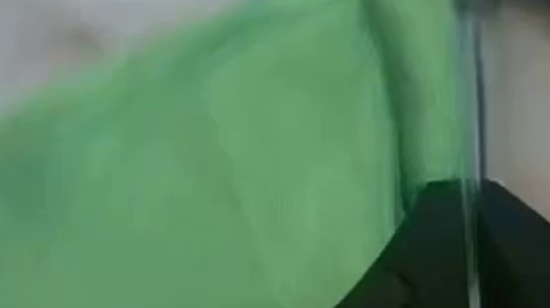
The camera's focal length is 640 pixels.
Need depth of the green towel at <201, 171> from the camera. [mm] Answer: ~247 millimeters.
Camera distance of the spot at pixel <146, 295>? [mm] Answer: ~259 millimeters.
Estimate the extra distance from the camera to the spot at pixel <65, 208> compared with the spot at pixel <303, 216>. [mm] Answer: ~56 millimeters.
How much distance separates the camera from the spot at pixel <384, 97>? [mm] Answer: ~209 millimeters.
